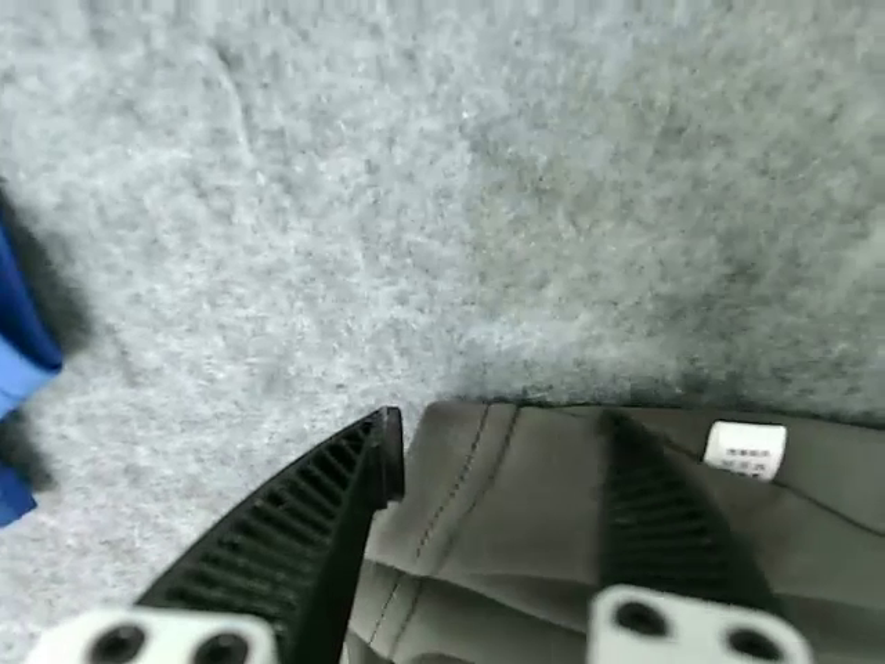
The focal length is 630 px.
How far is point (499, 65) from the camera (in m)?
0.118
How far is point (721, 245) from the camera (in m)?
0.135
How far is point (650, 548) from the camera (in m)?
0.090
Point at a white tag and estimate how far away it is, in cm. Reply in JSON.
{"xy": [741, 448], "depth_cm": 14.1}
